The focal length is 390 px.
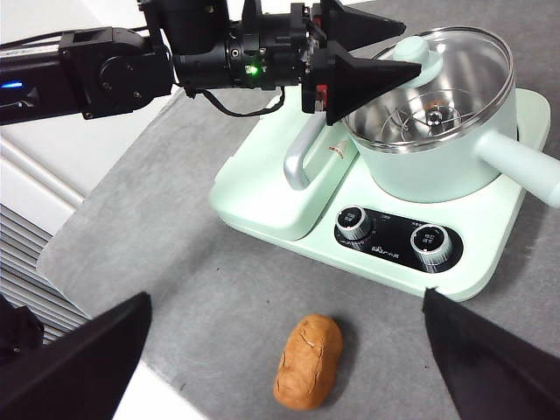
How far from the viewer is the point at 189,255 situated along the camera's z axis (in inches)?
24.03

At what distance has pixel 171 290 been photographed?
1.915 ft

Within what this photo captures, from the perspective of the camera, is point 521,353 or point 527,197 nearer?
point 521,353

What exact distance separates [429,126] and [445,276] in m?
0.14

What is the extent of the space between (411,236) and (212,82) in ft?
0.74

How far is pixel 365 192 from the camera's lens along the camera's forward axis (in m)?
0.44

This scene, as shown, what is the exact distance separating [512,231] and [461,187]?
8.0 centimetres

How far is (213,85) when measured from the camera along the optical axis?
0.34 meters

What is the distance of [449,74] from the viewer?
375mm

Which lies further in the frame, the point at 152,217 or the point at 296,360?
the point at 152,217

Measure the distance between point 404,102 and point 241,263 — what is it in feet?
0.99

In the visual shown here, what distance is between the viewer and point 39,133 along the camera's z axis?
52.17 inches

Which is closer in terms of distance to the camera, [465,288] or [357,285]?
[465,288]

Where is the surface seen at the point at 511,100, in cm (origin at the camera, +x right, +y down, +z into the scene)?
(19.0, -9.2, 33.6)

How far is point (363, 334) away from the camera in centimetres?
41.1

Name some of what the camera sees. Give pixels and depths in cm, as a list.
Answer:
- potato (307, 361): 37.3 cm
- lid (429, 79): 34.6 cm

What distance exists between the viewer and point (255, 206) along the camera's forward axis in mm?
472

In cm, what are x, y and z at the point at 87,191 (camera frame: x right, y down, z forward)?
(-75.0, -6.6, 148.8)
